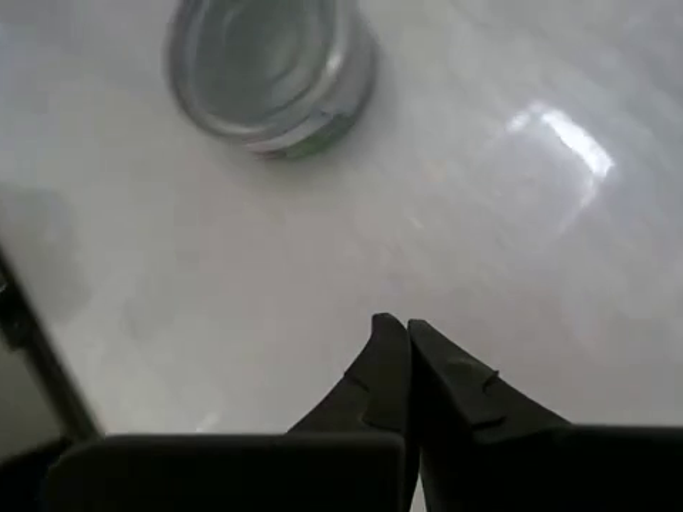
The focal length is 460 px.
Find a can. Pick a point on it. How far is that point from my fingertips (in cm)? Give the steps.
Where the fingertips would meet: at (406, 334), depth ~ 10.9 cm
Can: at (272, 57), depth ~ 19.3 cm
Ahead = object depth - fingertip depth = 19.3 - 10.9 = 8.4 cm
Right of the fingertips ~ -4.9 cm
Down from the fingertips ~ -10.3 cm
Straight-line distance = sqrt(ahead**2 + right**2 + down**2) = sqrt(8.4**2 + (-4.9)**2 + (-10.3)**2) = 14.2 cm
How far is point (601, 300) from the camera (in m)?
0.17
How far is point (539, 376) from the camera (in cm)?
17.6
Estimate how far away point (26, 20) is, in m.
0.28
